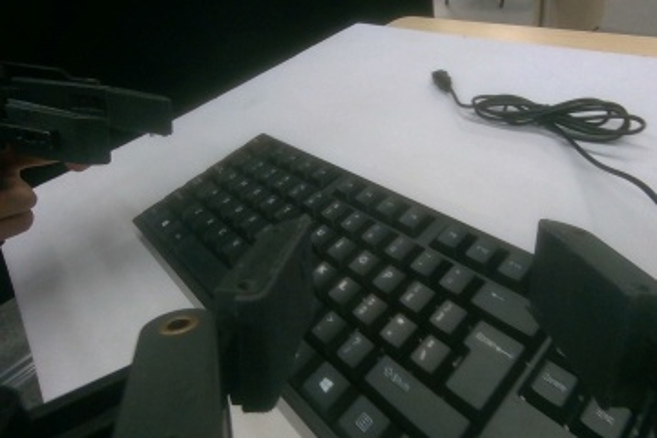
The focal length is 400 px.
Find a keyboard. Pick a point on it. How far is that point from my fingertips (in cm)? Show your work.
Where the fingertips would meet: pixel (417, 242), depth ≈ 11.2 cm
Keyboard: pixel (427, 360), depth ≈ 16.8 cm
Ahead = object depth - fingertip depth = 16.8 - 11.2 = 5.6 cm
Right of the fingertips ≈ 0.9 cm
Down from the fingertips ≈ 5.4 cm
Straight-line distance = sqrt(ahead^2 + right^2 + down^2) = sqrt(5.6^2 + 0.9^2 + 5.4^2) = 7.8 cm
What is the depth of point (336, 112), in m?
0.398
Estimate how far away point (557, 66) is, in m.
0.380
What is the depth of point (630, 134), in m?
0.263
